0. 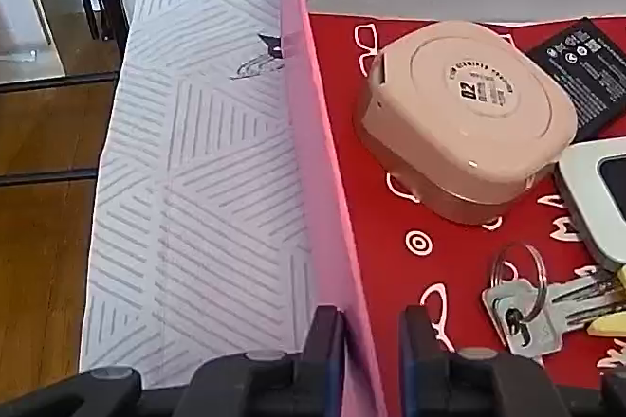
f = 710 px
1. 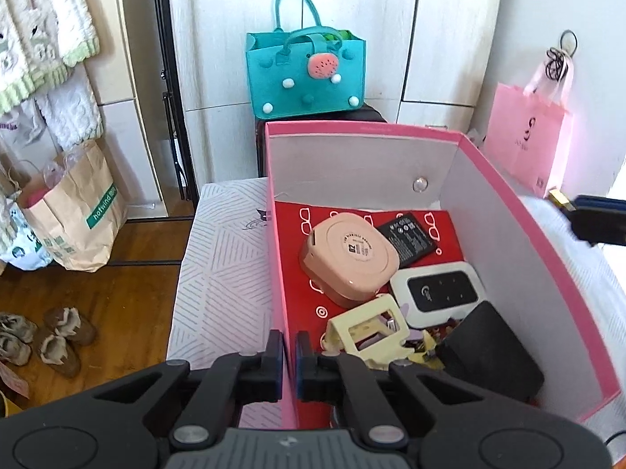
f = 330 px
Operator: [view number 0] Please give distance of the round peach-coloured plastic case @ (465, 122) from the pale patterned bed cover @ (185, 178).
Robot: 11.5 cm
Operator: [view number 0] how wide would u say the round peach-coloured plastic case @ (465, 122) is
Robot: 7.4 cm, roughly.
